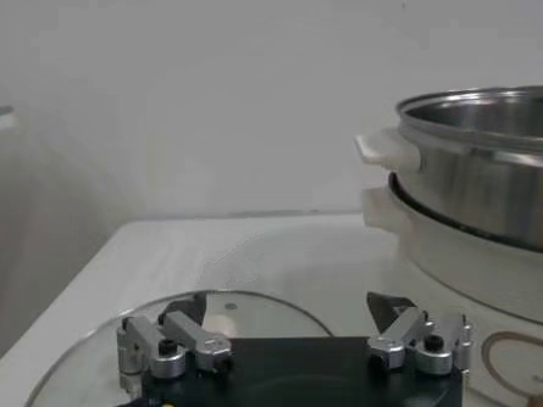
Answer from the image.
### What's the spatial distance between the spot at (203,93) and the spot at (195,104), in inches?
0.8

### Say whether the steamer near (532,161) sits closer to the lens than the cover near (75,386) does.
yes

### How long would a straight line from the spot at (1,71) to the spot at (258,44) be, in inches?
16.4

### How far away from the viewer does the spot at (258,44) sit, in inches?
23.9

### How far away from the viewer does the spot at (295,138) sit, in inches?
26.0

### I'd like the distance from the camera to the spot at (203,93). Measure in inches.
25.1

